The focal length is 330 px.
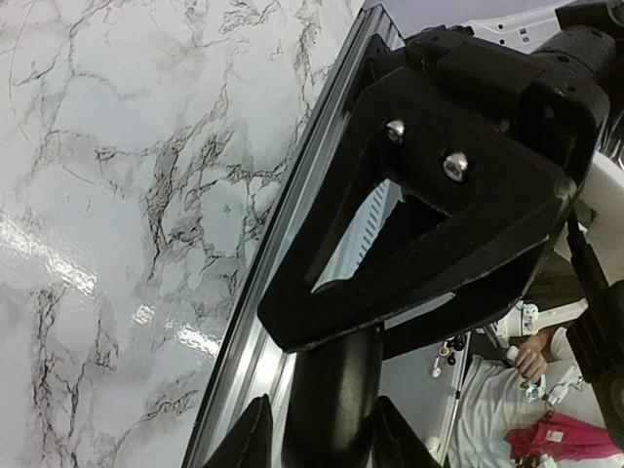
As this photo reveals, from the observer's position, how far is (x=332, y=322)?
0.245 ft

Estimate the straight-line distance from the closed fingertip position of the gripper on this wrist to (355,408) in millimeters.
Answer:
21

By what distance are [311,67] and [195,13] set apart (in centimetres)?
13.9

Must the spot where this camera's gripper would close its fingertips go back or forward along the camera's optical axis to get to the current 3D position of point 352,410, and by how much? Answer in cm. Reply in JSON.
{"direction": "back", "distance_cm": 1.7}

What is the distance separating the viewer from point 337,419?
0.074m

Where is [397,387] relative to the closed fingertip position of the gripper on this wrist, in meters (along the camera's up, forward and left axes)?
(-0.141, 0.305, -0.104)

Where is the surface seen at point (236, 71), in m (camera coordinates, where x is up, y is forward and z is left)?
(0.139, 0.242, 0.067)

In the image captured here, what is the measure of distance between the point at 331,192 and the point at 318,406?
0.183ft

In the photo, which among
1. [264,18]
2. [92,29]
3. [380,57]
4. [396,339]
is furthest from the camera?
[380,57]

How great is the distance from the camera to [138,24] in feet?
0.578

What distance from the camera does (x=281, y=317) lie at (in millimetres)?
80

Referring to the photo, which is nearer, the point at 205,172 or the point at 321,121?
the point at 205,172

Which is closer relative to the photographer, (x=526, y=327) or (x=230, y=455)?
(x=230, y=455)

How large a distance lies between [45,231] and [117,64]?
0.380ft

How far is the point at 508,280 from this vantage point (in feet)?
0.362

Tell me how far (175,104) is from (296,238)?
17.4 cm

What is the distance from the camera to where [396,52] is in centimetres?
37.5

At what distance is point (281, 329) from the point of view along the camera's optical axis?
3.12 inches

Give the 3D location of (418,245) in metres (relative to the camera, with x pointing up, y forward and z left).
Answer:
(-0.001, 0.070, -0.022)

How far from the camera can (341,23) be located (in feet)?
1.219

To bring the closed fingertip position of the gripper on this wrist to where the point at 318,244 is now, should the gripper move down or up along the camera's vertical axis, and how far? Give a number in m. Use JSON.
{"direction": "up", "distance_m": 0.052}

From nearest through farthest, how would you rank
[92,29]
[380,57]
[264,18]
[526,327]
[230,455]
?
1. [230,455]
2. [92,29]
3. [264,18]
4. [380,57]
5. [526,327]

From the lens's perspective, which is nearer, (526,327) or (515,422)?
(515,422)

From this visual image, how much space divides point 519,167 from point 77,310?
20.3cm

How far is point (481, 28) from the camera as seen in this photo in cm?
28.8

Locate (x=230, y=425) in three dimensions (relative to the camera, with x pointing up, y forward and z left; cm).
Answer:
(-13.7, 21.2, 6.5)
